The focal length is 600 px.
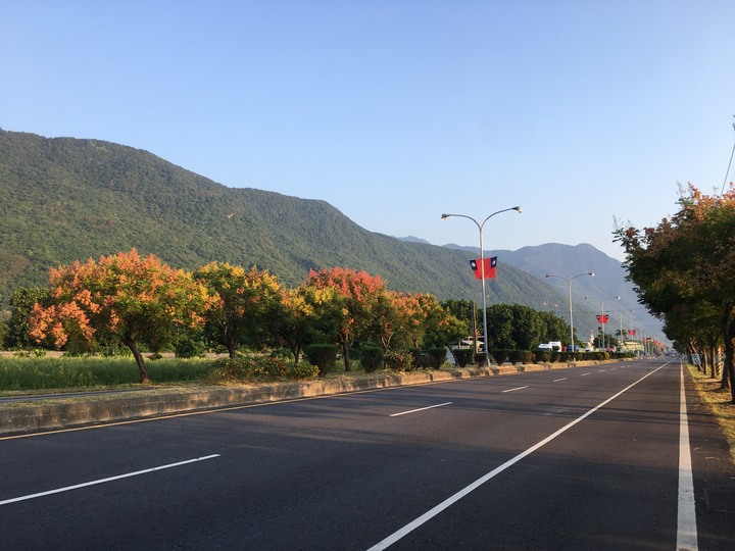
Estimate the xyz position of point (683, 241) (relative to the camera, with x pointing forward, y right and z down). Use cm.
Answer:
(1730, 918, -99)

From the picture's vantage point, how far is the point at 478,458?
8891mm

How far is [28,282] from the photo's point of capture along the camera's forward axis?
78.8 metres

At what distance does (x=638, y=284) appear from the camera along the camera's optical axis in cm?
2220

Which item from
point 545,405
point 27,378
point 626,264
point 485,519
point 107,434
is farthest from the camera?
point 27,378

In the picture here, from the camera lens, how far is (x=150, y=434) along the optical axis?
36.7ft

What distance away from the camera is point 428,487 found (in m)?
7.09

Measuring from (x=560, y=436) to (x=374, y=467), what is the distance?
4747mm

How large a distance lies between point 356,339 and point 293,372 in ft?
64.1

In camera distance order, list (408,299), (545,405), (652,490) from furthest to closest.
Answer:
(408,299), (545,405), (652,490)

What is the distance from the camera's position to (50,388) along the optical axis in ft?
86.9

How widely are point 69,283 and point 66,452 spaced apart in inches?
718

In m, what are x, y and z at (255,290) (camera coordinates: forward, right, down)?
(31.56, -5.93, 0.79)

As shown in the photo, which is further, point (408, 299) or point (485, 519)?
point (408, 299)

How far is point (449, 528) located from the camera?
554 cm

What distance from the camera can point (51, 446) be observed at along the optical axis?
9.84m

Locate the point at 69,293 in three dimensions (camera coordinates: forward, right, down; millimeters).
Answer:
(25062, -12534, 752)

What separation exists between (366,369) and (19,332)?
176ft

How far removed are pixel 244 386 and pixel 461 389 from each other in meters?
8.53

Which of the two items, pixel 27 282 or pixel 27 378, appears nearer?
pixel 27 378

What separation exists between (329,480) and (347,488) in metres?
0.47

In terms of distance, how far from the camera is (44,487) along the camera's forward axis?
6953 millimetres
